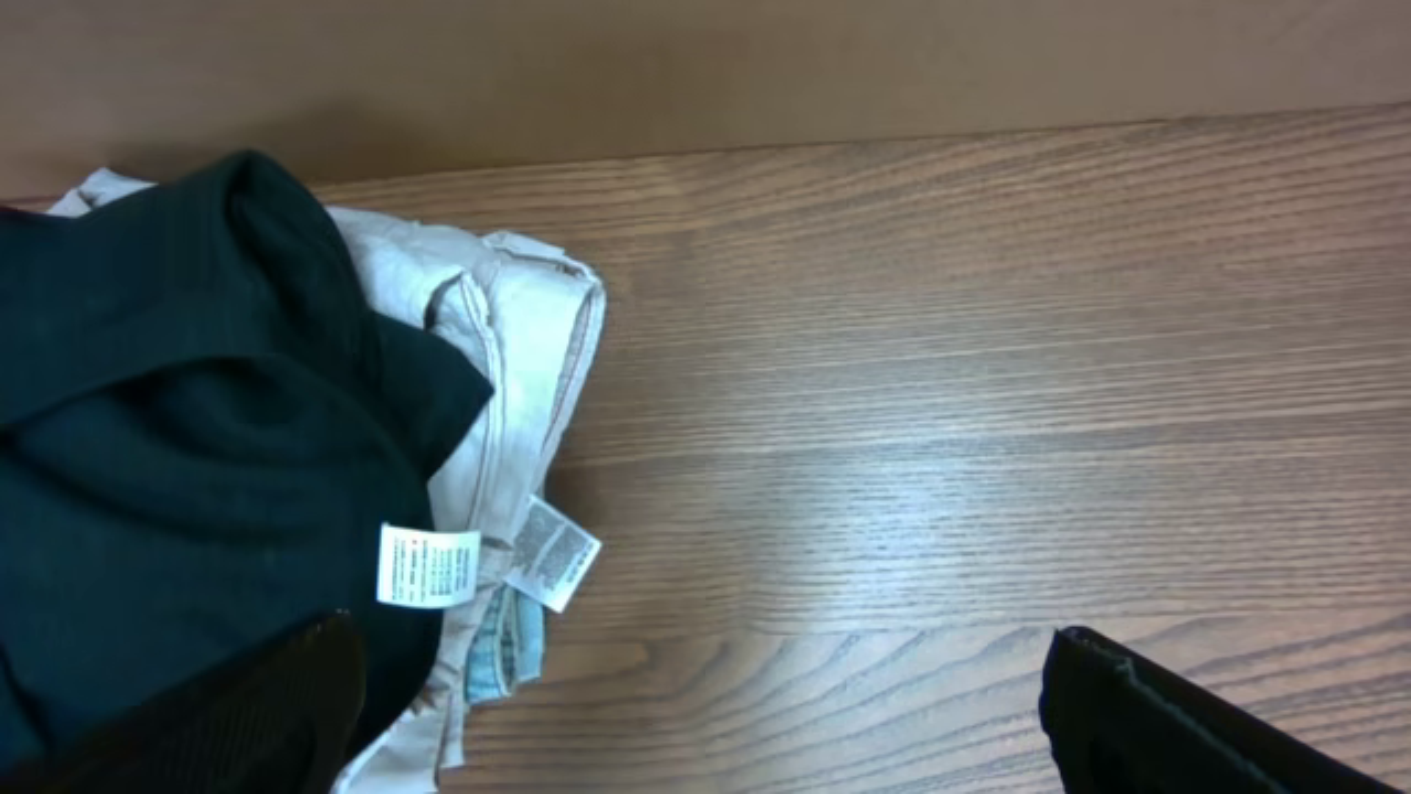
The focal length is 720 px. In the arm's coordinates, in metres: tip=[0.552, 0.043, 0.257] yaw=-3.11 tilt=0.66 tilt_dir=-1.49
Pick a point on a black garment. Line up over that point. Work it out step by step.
Black garment: at (237, 417)
Going straight down, the gripper lands at: (720, 575)
Offset right in the image ≈ -0.150 m
Offset up in the image ≈ 0.051 m
Image right, in the arm's axes = (cos(yaw), sin(yaw)) = (cos(-3.11), sin(-3.11)) = (-1.000, -0.032)
Image up, in the arm's axes = (-sin(yaw), cos(yaw)) = (0.032, -1.000)
Move = offset right * image right + offset up * image up = -0.150 * (-1.000, -0.032) + 0.051 * (0.032, -1.000) = (0.152, -0.046) m
New position = tip + move = (0.552, 0.043) + (0.152, -0.046) = (0.704, -0.003) m
Length of the move = sqrt(0.152^2 + (-0.046)^2) = 0.159 m
Already lined up (within 0.02 m)? 0.159 >= 0.02, so no
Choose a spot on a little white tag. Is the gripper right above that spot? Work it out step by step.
Little white tag: at (428, 561)
Going straight down, the gripper lands at: (720, 575)
Offset right in the image ≈ -0.095 m
Offset up in the image ≈ 0.008 m
Image right, in the arm's axes = (cos(yaw), sin(yaw)) = (cos(-3.11), sin(-3.11)) = (-1.000, -0.032)
Image up, in the arm's axes = (-sin(yaw), cos(yaw)) = (0.032, -1.000)
Move = offset right * image right + offset up * image up = -0.095 * (-1.000, -0.032) + 0.008 * (0.032, -1.000) = (0.095, -0.005) m
New position = tip + move = (0.552, 0.043) + (0.095, -0.005) = (0.647, 0.038) m
Length of the move = sqrt(0.095^2 + (-0.005)^2) = 0.095 m
Lined up (within 0.02 m)? 0.095 >= 0.02, so no
